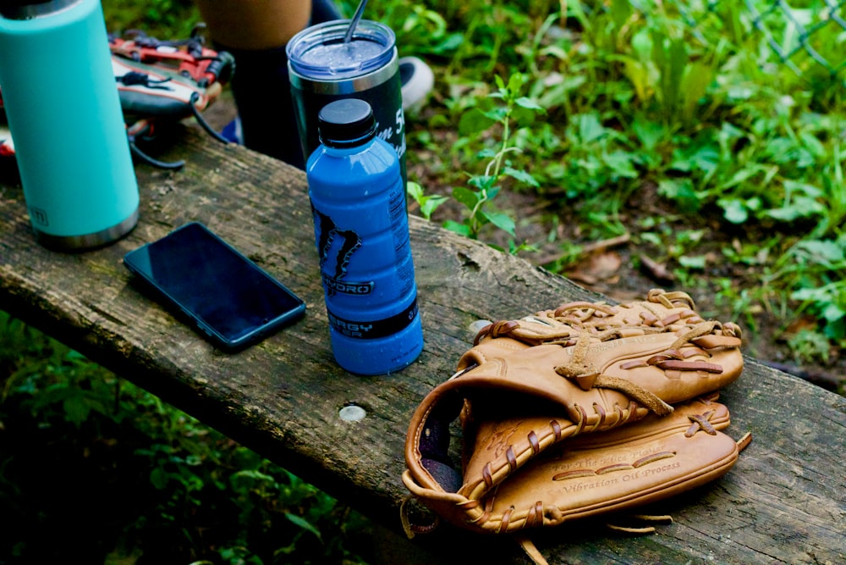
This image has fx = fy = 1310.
How far is the brown leather baseball glove from me, looking through this camera?
34 in
how much further back is pixel (133, 480) compared to the water bottle lid at (346, 123)
18 in
Compute the depth of the black smartphone in camera coordinates.
42 in
